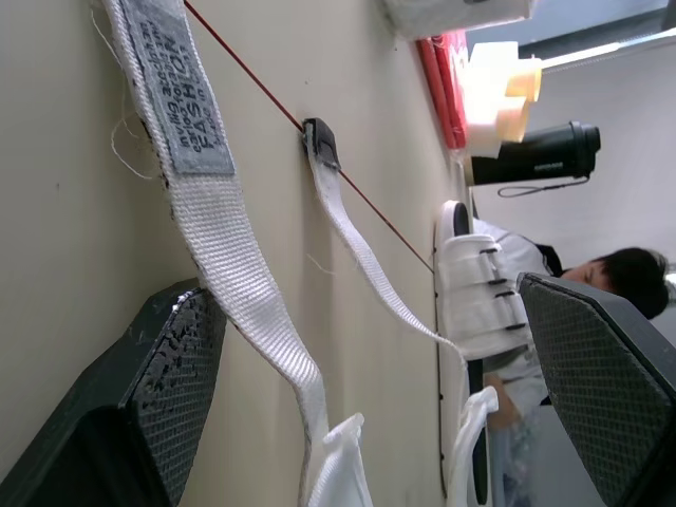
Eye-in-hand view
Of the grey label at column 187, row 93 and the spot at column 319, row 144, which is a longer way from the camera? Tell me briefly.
I'd go with the spot at column 319, row 144.
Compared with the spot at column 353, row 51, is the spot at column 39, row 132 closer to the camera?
Yep.
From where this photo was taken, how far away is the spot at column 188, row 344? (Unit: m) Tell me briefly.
0.074 m from the camera.
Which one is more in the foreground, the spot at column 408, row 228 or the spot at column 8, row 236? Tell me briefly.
Looks like the spot at column 8, row 236.
